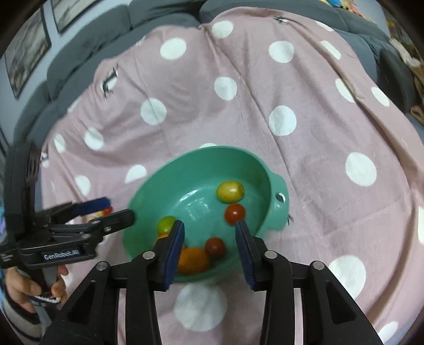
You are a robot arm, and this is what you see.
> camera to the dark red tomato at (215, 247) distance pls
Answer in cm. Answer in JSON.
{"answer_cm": 19.3}
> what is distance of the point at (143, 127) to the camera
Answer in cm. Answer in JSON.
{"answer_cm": 38.3}
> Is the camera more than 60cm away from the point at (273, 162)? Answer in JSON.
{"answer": false}
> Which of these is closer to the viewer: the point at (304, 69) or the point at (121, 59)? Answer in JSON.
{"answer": "point at (304, 69)"}
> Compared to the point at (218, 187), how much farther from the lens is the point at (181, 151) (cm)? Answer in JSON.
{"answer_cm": 15.7}
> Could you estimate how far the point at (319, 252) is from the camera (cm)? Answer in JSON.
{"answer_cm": 17.0}
